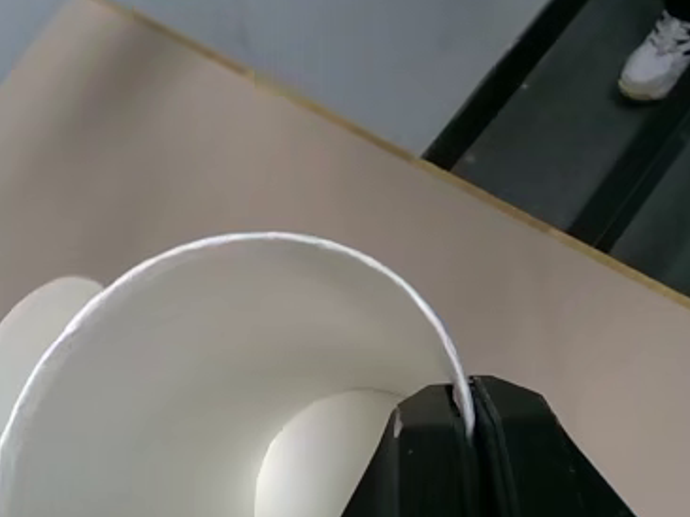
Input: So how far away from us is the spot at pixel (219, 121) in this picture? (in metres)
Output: about 0.401 metres
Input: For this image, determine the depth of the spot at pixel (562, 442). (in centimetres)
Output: about 7.3 centimetres
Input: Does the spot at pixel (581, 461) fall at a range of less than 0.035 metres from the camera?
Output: no
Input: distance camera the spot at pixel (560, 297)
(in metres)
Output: about 0.276 metres
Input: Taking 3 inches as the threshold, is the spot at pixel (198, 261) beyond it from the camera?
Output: yes
